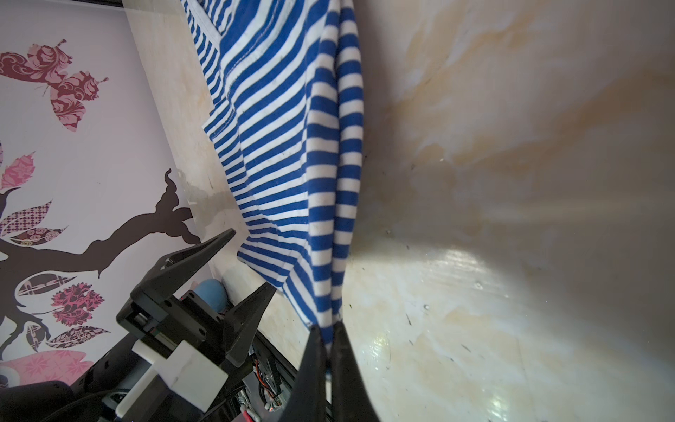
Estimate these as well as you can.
closest between pixel x=382, y=308 and pixel x=94, y=185 = Pixel x=382, y=308
depth to pixel x=418, y=132 = 3.8 inches
depth of pixel x=402, y=396 = 6.1 inches
depth at pixel x=173, y=151 = 22.3 inches
est. distance pixel x=591, y=257 to pixel x=313, y=373 = 3.4 inches
depth to pixel x=313, y=373 = 2.7 inches
